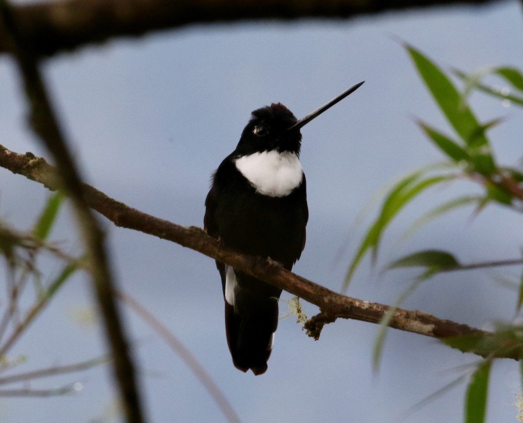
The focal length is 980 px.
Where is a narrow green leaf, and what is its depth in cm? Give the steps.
Location: (454, 110)
Edge pixels: (407, 45), (493, 172)
Span in pixels = √((493 - 407)² + (172 - 45)²) = 153 px
True span ≈ 6.0 cm
Distance = focal length · true span / span in pixels = 980 · 6.0 / 153 = 38.4 cm
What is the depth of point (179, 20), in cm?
30.0
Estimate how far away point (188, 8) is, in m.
0.299
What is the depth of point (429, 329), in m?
0.455
